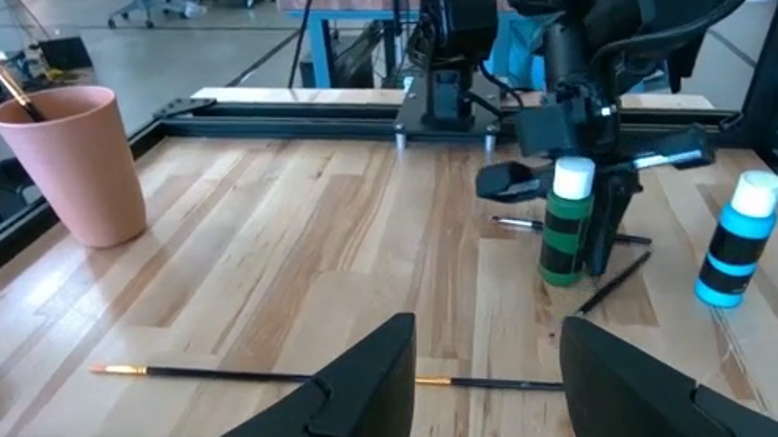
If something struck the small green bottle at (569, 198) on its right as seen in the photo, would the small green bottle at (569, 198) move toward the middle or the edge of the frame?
the middle
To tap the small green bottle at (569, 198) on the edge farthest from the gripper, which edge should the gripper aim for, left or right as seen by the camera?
right
